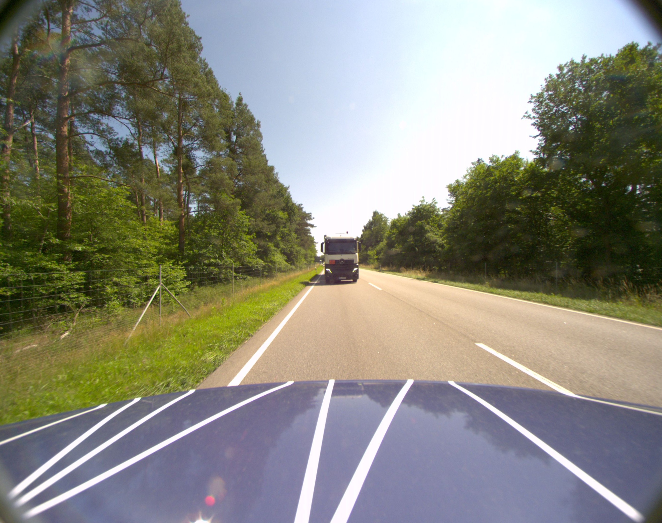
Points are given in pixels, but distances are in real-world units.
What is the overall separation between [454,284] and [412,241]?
19990 millimetres

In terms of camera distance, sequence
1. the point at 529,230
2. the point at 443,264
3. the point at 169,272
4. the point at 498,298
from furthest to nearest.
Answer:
the point at 443,264 → the point at 529,230 → the point at 169,272 → the point at 498,298

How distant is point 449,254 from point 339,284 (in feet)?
39.3

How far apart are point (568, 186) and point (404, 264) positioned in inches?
724

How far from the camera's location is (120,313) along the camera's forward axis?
884 centimetres

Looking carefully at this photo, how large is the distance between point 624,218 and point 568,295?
28.5 ft

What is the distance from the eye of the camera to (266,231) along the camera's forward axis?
25290mm

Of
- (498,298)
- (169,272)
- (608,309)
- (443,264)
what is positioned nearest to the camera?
(608,309)

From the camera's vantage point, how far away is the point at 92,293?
11.8 meters

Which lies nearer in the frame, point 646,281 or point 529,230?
point 646,281

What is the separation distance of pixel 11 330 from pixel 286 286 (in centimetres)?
1174

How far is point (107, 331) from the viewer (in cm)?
853

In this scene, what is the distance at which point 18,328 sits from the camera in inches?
362

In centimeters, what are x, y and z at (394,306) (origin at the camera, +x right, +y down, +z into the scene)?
(223, 151, 832)

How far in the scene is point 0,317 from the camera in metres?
7.83

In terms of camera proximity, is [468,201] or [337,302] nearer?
[337,302]

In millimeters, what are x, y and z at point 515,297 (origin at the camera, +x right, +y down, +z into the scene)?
(7111, 1290, 9011)

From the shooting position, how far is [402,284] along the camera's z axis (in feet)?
51.8

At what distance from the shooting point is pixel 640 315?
6.60 m

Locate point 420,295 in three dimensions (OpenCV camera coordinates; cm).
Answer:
(404, 144, 1072)

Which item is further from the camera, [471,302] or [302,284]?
[302,284]

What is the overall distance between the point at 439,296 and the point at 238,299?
8577 mm

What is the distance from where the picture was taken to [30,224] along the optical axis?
10942 millimetres
